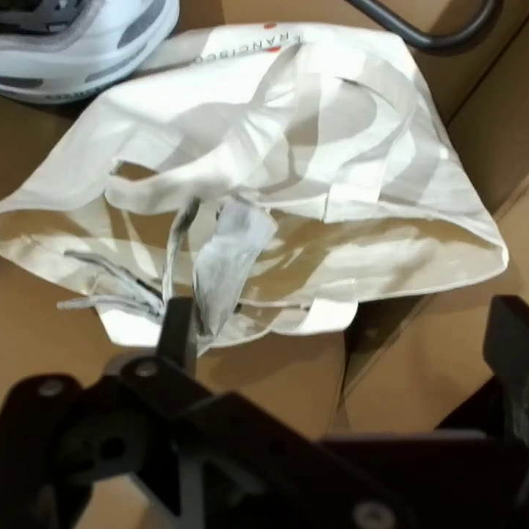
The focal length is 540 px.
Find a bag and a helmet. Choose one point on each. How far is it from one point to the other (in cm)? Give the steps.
Bag: pixel (251, 186), depth ≈ 37.0 cm
Helmet: pixel (45, 50), depth ≈ 47.2 cm
Offset in the image plane ≈ 22.3 cm
Depth offset = 47.2 - 37.0 = 10.2 cm
Total distance = √(offset in the image plane² + depth offset²) = √(22.3² + 10.2²) = 24.5 cm
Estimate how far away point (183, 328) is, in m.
0.135
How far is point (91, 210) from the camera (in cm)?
41.1
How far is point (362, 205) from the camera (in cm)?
35.6
